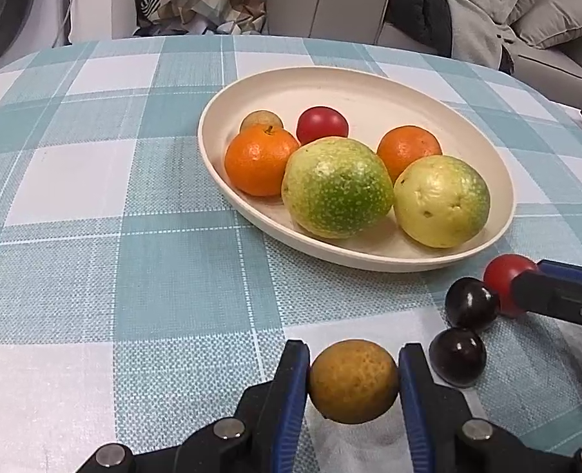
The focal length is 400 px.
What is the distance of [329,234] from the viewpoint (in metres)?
0.21

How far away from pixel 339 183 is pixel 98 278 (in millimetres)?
137

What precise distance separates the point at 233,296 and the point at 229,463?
136 millimetres

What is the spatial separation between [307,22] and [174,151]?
91.2 cm

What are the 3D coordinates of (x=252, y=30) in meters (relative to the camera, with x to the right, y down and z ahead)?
(-0.172, -0.795, 1.393)

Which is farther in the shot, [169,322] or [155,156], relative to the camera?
[155,156]

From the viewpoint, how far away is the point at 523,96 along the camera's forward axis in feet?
1.56

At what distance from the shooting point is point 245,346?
18.3cm

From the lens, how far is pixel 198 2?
140.6 cm

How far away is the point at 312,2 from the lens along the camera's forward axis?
3.106 ft

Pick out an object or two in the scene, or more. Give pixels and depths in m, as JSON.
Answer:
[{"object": "grey sofa", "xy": [545, 15], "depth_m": 1.178}, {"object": "checked desk", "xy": [41, 259], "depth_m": 0.198}, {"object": "small round brownish-yellow fruit", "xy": [353, 381], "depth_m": 0.100}, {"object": "red cherry tomato", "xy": [501, 274], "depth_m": 0.196}]

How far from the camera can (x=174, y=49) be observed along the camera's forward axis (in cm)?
40.5

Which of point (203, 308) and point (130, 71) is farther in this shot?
point (130, 71)

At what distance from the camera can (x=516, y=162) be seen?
332 millimetres

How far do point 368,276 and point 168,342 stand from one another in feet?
0.38

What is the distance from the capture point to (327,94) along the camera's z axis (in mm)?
336

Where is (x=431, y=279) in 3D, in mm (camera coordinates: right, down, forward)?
(83, 26, 225)

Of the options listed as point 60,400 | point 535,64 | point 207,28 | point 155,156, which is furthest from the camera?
point 207,28
